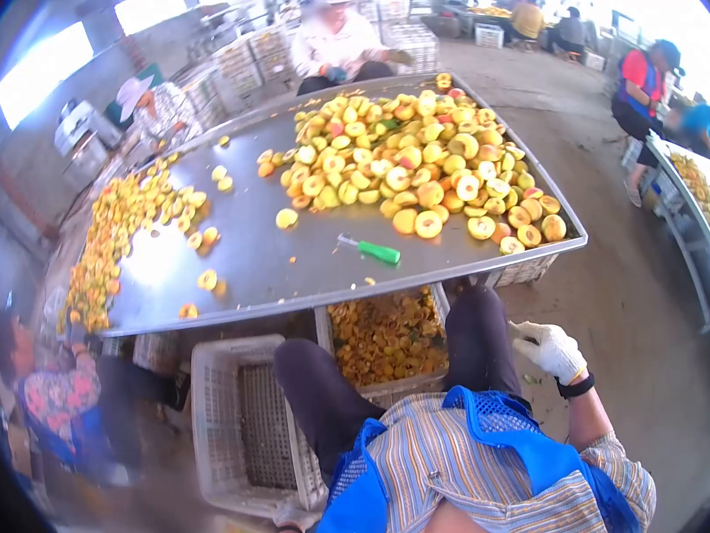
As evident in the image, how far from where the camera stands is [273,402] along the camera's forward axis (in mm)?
880

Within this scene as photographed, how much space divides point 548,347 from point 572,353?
46 millimetres

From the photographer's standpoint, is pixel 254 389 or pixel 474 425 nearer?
pixel 474 425

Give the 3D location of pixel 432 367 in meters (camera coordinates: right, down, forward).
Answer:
(0.214, 0.282, 0.701)

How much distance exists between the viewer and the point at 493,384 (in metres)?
0.456

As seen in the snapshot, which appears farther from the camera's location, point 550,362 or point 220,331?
point 220,331

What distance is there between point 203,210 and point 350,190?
618mm

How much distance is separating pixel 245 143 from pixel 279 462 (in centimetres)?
133.6

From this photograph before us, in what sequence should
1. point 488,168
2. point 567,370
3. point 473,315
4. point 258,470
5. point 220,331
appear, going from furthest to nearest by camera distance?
point 220,331, point 258,470, point 488,168, point 473,315, point 567,370

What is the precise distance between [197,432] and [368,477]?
0.679 m

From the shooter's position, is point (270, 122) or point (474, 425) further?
point (270, 122)

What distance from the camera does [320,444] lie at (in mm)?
430

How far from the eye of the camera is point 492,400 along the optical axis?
0.301 m

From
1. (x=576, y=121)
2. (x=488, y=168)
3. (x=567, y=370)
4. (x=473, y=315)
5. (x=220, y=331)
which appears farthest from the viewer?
(x=576, y=121)

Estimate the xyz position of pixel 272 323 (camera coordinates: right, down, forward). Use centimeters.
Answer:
(-32.6, 22.5, 102.5)

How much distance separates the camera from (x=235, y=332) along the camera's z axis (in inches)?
41.78

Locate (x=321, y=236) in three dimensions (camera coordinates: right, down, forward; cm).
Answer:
(-9.0, -7.9, 71.5)

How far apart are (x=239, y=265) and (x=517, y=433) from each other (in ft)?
2.449

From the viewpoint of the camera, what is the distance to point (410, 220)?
0.654 metres

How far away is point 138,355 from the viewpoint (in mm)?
809

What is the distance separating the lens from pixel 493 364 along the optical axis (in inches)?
18.24

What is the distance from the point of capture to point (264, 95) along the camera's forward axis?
211.8 centimetres

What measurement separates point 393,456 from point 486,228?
54.0 centimetres
